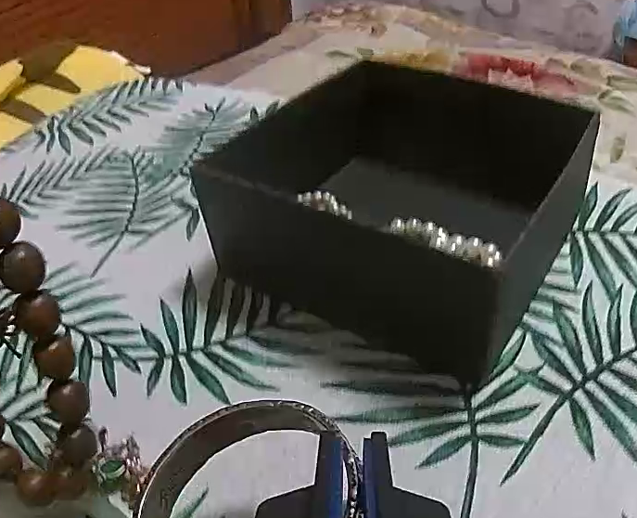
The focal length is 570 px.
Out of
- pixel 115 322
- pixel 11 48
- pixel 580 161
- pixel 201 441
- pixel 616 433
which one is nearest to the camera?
pixel 201 441

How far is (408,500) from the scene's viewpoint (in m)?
0.094

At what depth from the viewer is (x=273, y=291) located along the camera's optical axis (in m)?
0.236

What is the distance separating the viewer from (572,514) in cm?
15.0

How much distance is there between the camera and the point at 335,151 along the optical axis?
11.65 inches

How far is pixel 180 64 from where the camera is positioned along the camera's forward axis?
121.4cm

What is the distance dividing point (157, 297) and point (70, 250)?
0.074 metres

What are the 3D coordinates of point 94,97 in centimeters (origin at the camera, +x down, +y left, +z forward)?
(-14.4, 19.7, 46.2)

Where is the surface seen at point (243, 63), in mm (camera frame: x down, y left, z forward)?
(-404, 157, 1130)

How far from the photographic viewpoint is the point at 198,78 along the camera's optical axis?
1.086 meters

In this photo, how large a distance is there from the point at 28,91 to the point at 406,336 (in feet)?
2.235

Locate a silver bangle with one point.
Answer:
[208,455]

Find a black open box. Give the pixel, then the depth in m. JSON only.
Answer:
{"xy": [356, 288], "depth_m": 0.199}

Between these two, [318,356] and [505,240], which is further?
[505,240]

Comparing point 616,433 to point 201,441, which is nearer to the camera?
point 201,441

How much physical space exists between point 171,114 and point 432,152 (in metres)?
0.207

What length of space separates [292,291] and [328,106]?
0.104m

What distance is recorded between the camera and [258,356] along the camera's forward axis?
0.708 feet

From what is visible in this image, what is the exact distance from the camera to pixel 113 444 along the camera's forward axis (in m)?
0.190
